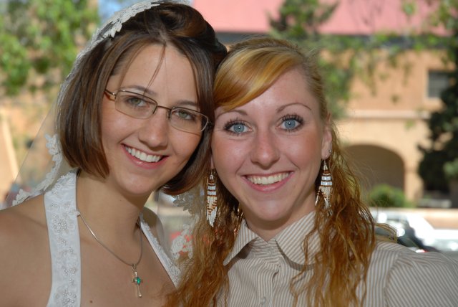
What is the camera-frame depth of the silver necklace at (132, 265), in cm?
132.5
